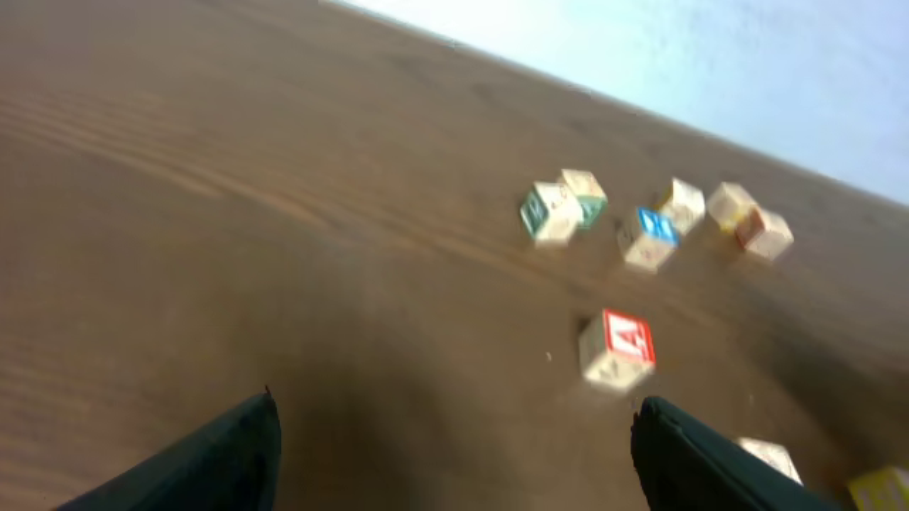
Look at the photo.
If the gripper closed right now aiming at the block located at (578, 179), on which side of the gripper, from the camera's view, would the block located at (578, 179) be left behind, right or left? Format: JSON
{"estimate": "right"}
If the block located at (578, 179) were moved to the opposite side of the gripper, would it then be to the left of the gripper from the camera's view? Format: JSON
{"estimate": "yes"}
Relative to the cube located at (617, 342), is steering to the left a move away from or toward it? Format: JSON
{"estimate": "away from"}
